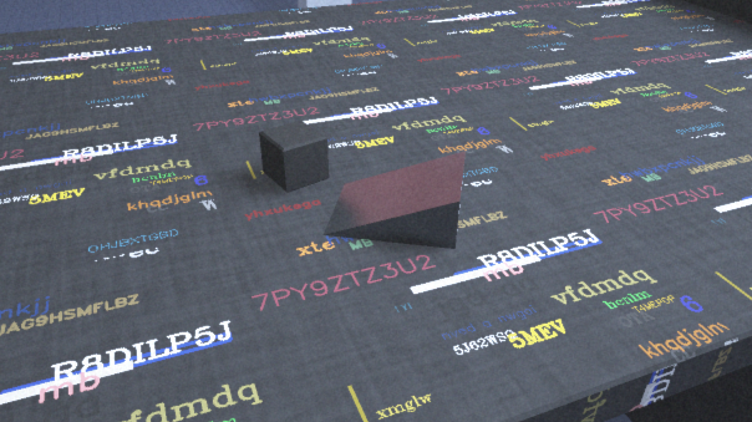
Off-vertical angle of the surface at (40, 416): 90°
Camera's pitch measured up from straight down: 57°
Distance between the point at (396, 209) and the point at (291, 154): 8 centimeters
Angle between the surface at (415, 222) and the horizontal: 90°
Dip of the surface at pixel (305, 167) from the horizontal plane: 90°
